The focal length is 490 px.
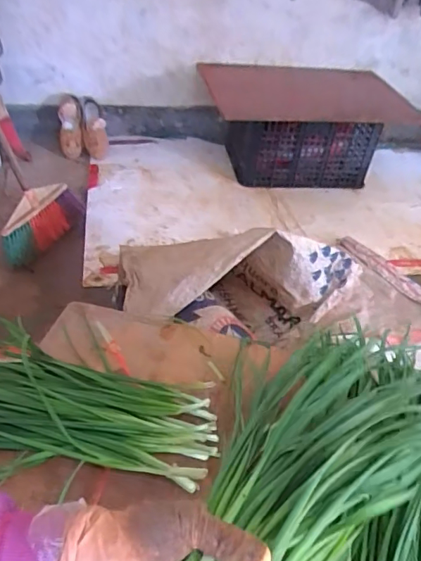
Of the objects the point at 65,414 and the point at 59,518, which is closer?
the point at 59,518

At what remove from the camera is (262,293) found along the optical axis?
125.6 centimetres

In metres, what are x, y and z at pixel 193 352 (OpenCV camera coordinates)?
(-0.023, 0.104, 0.701)

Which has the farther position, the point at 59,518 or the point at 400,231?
the point at 400,231

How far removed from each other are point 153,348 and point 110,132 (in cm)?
163.1

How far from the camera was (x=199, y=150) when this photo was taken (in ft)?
6.942

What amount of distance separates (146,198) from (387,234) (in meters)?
0.829

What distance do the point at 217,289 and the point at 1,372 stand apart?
77.6 cm

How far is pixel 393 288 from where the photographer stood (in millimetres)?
1399

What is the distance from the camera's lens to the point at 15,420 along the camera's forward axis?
0.564 metres

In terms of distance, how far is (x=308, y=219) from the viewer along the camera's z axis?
171.6cm

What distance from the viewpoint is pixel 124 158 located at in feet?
6.561

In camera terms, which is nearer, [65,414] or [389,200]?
[65,414]

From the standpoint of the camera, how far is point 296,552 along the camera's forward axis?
1.061 ft

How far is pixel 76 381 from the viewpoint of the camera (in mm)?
609

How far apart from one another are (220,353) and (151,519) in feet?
1.233

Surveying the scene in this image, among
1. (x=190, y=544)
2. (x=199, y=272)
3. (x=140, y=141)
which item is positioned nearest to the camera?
(x=190, y=544)

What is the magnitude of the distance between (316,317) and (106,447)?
2.448ft

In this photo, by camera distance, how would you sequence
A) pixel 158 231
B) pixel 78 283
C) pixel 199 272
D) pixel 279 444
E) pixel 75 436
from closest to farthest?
pixel 279 444, pixel 75 436, pixel 199 272, pixel 78 283, pixel 158 231

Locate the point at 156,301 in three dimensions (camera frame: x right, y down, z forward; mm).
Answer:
(-120, 50, 1119)

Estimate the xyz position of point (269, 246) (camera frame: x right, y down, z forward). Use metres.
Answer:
(0.137, -0.074, 1.130)

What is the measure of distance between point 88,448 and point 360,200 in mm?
1593

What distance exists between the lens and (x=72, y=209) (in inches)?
61.10
